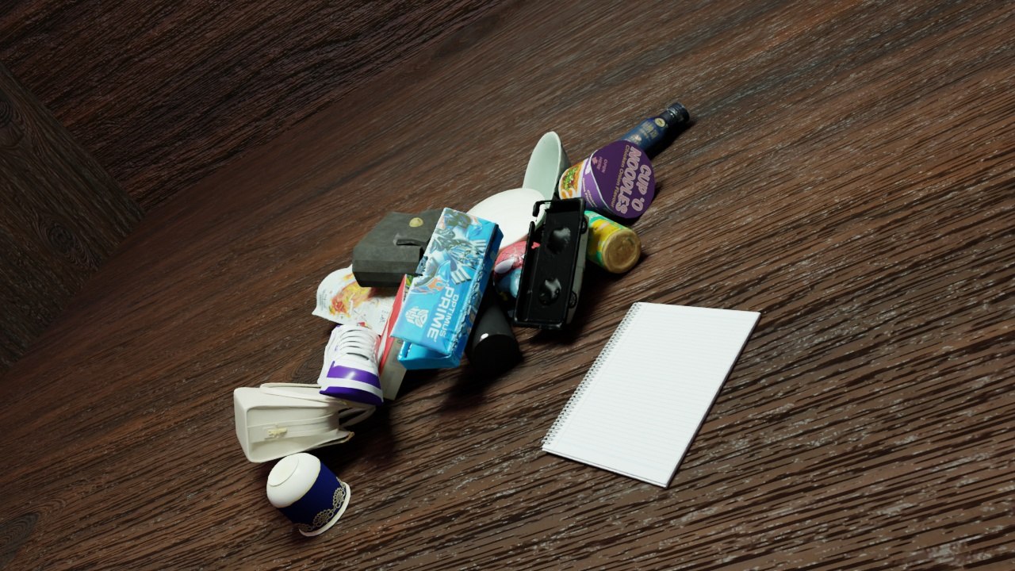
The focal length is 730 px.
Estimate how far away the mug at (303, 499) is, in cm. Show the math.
Edge pixels: (277, 462), (337, 521)
Real span: about 11.4 cm
Span in the image = sqrt((337 - 277)^2 + (521 - 462)^2) = 84 px
Depth = focal length * real span / span in the image = 730 * 11.4 / 84 = 99.1 cm
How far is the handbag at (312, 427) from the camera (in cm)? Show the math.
Edge pixels: (235, 430), (375, 407)
Real span: about 21.3 cm
Span in the image = sqrt((375 - 235)^2 + (430 - 407)^2) = 142 px
Depth = focal length * real span / span in the image = 730 * 21.3 / 142 = 109.5 cm
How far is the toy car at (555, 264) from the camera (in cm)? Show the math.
Edge pixels: (565, 198), (542, 329)
Real span: about 19.0 cm
Span in the image = sqrt((565 - 542)^2 + (329 - 198)^2) = 133 px
Depth = focal length * real span / span in the image = 730 * 19.0 / 133 = 104.3 cm
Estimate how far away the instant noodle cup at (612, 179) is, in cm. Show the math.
Edge pixels: (558, 183), (655, 183)
Real span: about 15.7 cm
Span in the image = 655 - 558 = 97 px
Depth = focal length * real span / span in the image = 730 * 15.7 / 97 = 118.2 cm
